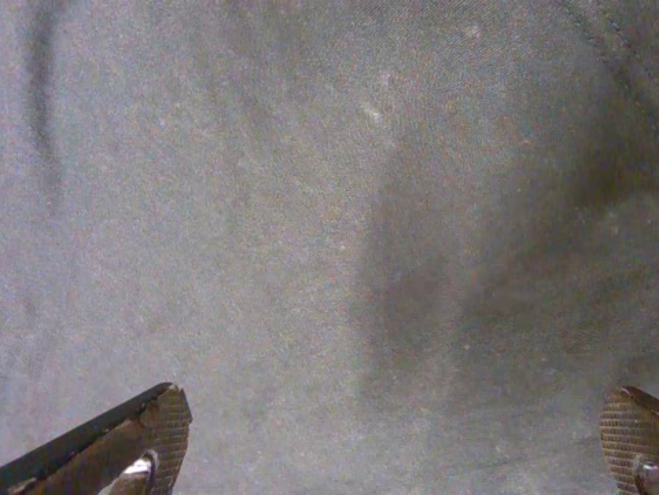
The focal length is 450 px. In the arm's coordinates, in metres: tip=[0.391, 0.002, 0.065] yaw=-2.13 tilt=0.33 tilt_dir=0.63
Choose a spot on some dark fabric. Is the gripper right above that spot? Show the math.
Dark fabric: at (402, 219)
Spot straight below the gripper: (455, 283)
Error right in the image ≈ -0.020 m
Error up in the image ≈ 0.021 m
Image right, in the arm's axes = (cos(yaw), sin(yaw)) = (cos(-2.13), sin(-2.13)) = (-0.531, -0.848)
Image up, in the arm's axes = (-sin(yaw), cos(yaw)) = (0.848, -0.531)
Move = error right × image right + error up × image up = -0.020 × (-0.531, -0.848) + 0.021 × (0.848, -0.531) = (0.028, 0.006) m
New position = tip + move = (0.391, 0.002) + (0.028, 0.006) = (0.419, 0.008) m
Distance to move = √(0.028² + 0.006²) = 0.029 m
Lined up (within 0.02 m)? 0.029 ≥ 0.02, so no
